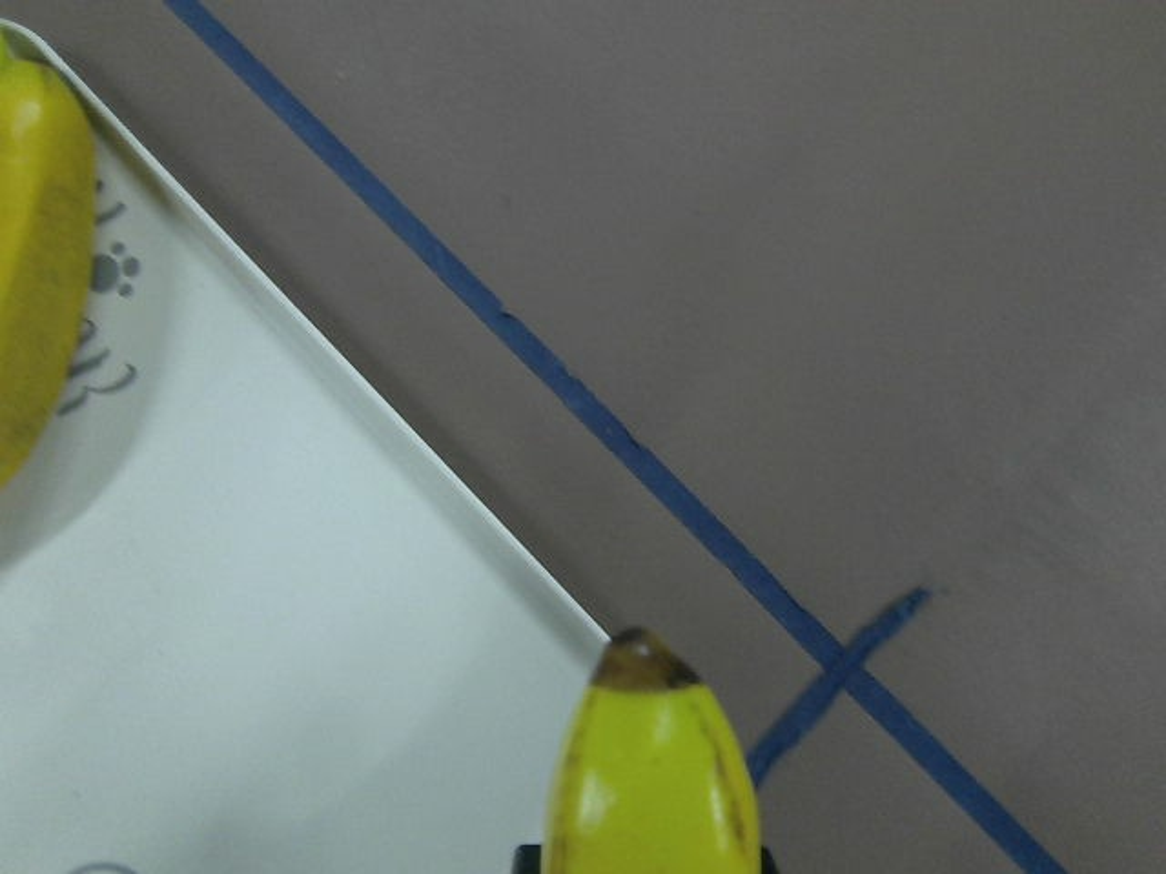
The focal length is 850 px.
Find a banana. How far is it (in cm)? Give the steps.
Position in the image: (649, 791)
Edge pixels: (562, 751), (740, 751)
Span in pixels = 740 − 562 = 178 px
Real span ≈ 3.0 cm
Distance = focal length × real span ÷ span in pixels = 850 × 3.0 ÷ 178 = 14.3 cm
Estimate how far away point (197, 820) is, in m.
0.265
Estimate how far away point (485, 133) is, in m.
0.322
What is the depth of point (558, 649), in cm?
27.8
